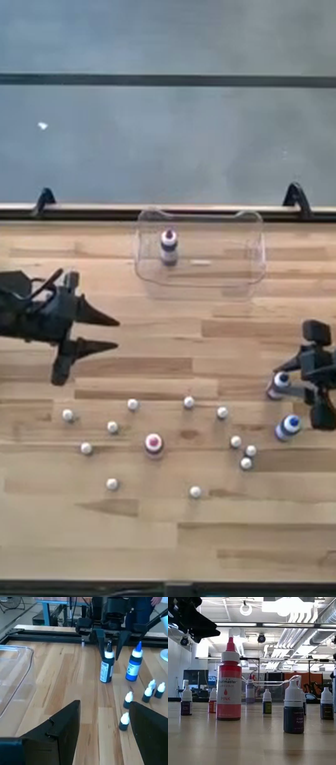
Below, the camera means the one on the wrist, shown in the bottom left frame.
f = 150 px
* **sideways move to the blue bottle at column 133, row 664:** right by 10.1 centimetres
